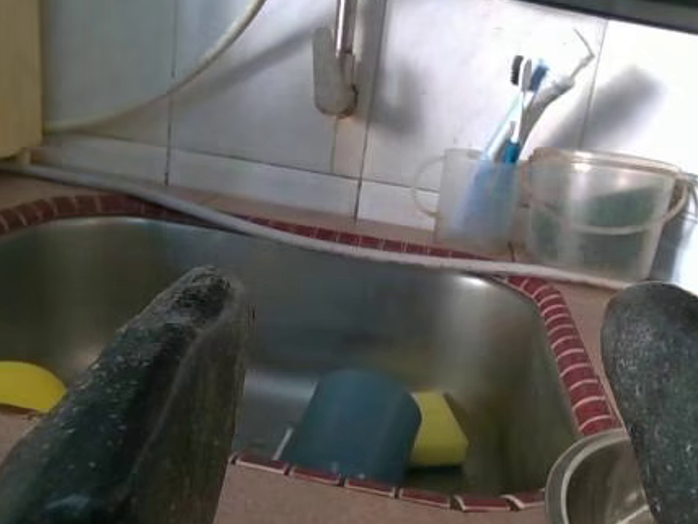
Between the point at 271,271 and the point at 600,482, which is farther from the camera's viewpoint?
the point at 271,271

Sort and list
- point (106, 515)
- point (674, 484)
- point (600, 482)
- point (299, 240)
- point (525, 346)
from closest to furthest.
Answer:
point (106, 515) < point (674, 484) < point (600, 482) < point (525, 346) < point (299, 240)

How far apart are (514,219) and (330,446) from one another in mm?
250

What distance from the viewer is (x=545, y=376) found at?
387mm

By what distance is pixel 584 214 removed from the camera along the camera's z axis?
1.543 feet

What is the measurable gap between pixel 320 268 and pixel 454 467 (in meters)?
0.19

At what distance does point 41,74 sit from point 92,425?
65.7 centimetres

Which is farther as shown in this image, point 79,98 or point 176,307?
point 79,98

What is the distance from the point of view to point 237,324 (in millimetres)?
91

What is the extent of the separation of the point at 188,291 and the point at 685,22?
553 millimetres

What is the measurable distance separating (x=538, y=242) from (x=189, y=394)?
1.493 ft

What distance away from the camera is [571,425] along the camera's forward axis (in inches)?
12.21

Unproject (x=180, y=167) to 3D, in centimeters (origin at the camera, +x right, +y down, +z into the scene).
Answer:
(-16.0, -9.0, 63.4)

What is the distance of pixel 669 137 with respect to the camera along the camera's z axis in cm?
55.2

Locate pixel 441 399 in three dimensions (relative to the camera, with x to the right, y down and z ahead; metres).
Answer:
(0.077, 0.114, 0.541)

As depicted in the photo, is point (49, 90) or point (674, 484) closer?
point (674, 484)

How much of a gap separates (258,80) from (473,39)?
19.5 cm

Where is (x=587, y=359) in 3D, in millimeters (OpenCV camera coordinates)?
(133, 54, 360)

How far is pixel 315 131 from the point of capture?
1.983 feet

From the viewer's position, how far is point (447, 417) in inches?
20.51

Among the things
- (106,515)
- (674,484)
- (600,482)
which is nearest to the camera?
(106,515)

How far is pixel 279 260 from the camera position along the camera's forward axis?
21.49 inches

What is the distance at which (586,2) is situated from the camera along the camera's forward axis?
0.53 meters
